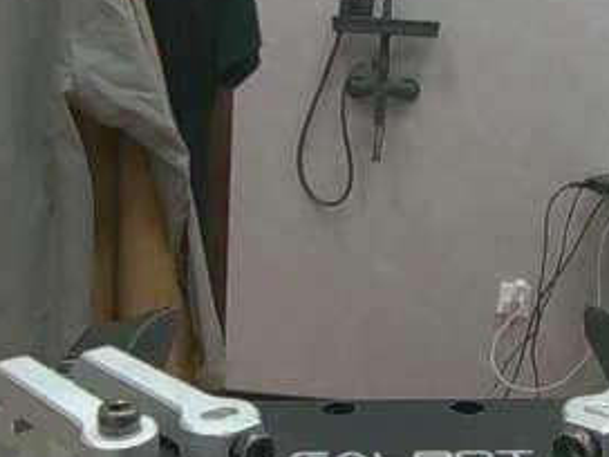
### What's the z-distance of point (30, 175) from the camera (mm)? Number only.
1002

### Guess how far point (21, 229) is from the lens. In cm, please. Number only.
100.1

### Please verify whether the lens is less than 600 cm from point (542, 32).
yes

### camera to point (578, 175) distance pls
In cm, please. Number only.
233.3

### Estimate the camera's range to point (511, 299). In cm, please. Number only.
241.3

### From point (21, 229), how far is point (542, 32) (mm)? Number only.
1661

